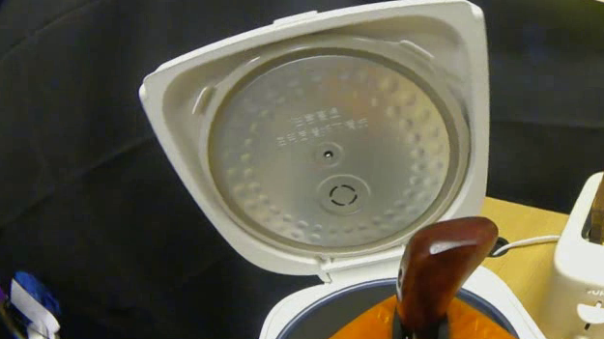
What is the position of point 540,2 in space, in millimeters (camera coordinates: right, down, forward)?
(412, -375, 379)

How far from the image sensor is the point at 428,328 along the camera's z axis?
0.099 m

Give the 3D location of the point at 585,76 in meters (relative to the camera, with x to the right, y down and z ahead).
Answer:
(0.497, -0.203, 0.370)

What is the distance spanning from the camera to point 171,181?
82.3 cm

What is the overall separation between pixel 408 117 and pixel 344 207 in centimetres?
9.4

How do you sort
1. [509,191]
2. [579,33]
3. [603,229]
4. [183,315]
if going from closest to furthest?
[603,229] < [579,33] < [509,191] < [183,315]

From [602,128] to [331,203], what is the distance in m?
0.552

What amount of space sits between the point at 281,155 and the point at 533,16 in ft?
1.879

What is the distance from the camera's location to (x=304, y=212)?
0.805ft

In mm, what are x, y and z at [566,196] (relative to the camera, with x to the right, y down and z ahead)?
(556, 73, 489)

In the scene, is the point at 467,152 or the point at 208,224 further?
the point at 208,224

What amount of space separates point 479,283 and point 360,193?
0.134 meters

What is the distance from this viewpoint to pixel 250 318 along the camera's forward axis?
3.170 feet

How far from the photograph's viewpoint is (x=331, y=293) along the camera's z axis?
27.4 cm

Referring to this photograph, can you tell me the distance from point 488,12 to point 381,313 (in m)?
0.668

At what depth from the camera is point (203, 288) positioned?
0.884 m

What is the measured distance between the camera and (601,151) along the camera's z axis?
389mm

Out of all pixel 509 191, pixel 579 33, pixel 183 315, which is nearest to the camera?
pixel 579 33

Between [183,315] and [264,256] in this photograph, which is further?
[183,315]

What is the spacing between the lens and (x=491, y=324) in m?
0.089

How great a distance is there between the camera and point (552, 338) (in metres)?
0.213

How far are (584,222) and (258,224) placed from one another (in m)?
0.312

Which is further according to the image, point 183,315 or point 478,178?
point 183,315
